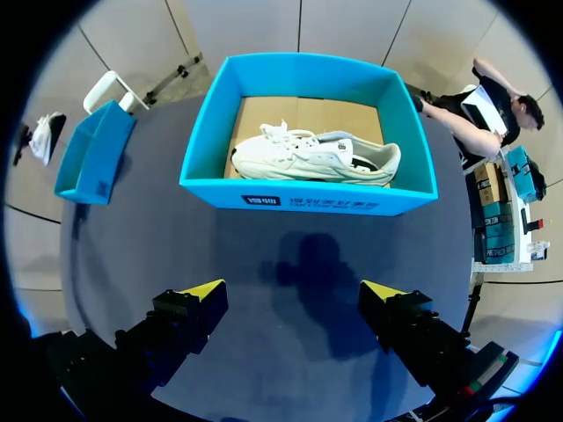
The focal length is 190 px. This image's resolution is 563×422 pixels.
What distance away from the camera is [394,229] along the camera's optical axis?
0.347m

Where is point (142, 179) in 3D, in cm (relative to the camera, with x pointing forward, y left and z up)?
(35.9, 39.4, 9.5)

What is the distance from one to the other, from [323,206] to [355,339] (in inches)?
11.12

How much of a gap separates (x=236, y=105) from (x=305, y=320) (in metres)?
0.489

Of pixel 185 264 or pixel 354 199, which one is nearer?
pixel 354 199

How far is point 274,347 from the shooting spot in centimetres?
30.0

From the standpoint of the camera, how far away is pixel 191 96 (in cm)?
134.8

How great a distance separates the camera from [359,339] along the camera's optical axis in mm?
304

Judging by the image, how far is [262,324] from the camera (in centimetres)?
30.9

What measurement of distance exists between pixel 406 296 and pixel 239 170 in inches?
11.92

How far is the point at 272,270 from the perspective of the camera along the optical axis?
330 mm

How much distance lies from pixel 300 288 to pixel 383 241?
0.189 metres

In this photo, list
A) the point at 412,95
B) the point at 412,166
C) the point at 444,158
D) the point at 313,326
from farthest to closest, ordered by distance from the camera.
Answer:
the point at 412,95 > the point at 444,158 > the point at 313,326 > the point at 412,166

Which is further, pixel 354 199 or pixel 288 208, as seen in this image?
pixel 288 208

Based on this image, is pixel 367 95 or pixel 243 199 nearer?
pixel 243 199

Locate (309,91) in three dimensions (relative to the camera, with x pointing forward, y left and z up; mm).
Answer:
(375, -38, 302)

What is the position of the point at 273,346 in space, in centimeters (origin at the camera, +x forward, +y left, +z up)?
(30.0, 4.1, -25.9)

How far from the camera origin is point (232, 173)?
359 millimetres

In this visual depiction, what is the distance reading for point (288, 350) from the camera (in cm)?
29.9

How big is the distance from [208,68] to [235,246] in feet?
5.639

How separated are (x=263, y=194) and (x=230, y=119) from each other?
0.232 metres

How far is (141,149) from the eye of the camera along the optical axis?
1.234 feet

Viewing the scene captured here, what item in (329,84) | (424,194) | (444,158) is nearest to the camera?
(424,194)
